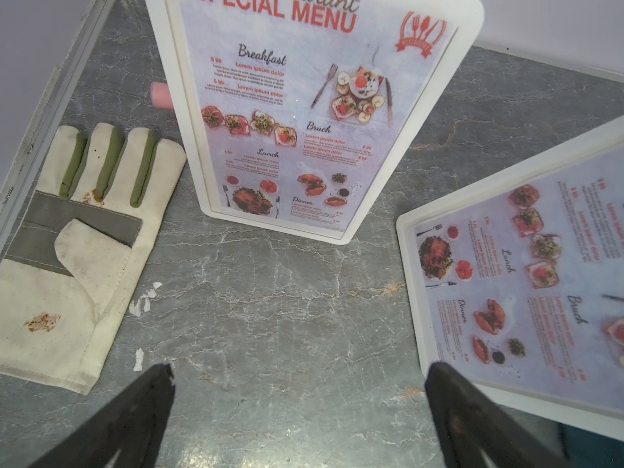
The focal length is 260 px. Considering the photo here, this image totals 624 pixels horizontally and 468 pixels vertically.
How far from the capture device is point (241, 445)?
0.249 m

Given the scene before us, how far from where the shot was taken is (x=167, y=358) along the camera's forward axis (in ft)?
0.834

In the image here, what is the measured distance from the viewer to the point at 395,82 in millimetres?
155

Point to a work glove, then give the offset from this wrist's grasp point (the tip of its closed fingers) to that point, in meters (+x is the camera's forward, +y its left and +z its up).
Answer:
[50, 284], offset (0.152, 0.259, 0.002)

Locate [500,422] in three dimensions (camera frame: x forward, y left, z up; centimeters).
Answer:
(7.1, -4.7, -4.5)

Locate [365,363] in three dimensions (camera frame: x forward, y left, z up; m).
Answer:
(0.285, -0.056, -0.129)

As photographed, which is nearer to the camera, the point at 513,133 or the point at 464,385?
the point at 464,385

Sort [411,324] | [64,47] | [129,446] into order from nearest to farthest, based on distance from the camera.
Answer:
[129,446] < [411,324] < [64,47]

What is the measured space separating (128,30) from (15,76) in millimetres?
141

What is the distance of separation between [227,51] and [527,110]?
0.449m

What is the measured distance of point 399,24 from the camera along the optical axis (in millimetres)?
132

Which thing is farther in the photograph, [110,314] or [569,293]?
[110,314]

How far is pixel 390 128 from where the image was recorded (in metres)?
0.179

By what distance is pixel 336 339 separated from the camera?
28.5 cm

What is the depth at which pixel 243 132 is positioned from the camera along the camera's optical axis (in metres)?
0.193

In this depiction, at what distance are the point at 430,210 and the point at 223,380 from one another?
0.259 m

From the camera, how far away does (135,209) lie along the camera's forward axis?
0.275 metres

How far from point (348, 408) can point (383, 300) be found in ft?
0.361
